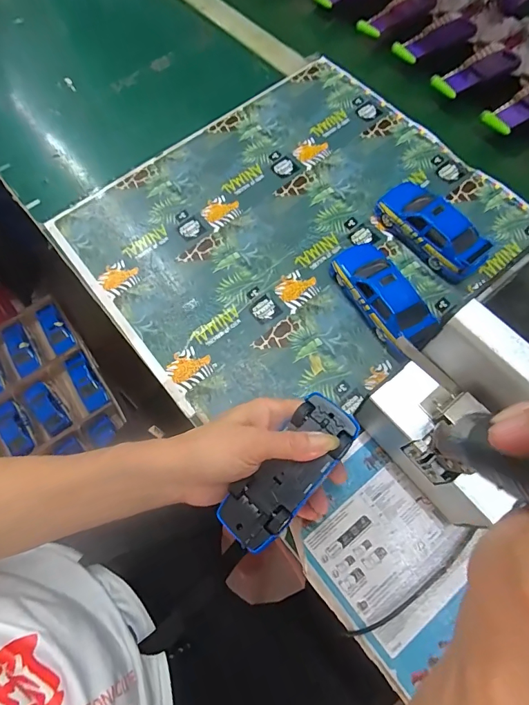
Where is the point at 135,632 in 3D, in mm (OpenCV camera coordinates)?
(-139, 303, 429)

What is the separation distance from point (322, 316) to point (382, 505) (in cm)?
19.4

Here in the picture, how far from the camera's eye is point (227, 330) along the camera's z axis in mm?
425

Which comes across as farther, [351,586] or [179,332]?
[179,332]

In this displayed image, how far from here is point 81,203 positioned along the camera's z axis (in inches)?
19.53

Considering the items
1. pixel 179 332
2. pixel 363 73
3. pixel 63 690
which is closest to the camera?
pixel 63 690

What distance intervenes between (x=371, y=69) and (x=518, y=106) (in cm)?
22.0

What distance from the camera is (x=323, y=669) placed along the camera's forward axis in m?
0.442

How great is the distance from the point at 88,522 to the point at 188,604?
0.678 ft

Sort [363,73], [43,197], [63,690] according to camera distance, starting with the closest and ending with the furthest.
[63,690] < [43,197] < [363,73]

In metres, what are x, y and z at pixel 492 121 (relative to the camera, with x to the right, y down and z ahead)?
(0.273, -0.278, 0.477)

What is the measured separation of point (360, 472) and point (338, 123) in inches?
17.41

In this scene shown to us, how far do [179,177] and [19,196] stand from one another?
20.5cm

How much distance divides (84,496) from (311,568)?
19.8 centimetres

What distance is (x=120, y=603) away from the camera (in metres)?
0.446

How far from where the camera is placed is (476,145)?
57.2 cm

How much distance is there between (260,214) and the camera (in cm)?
47.9

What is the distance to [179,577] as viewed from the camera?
47.8 cm

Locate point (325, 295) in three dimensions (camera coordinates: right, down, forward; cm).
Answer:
(6.7, -6.2, 43.5)

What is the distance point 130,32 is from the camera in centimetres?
70.2

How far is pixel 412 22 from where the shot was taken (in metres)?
0.570

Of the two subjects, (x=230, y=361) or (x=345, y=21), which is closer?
(x=230, y=361)

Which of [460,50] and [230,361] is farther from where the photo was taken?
[460,50]
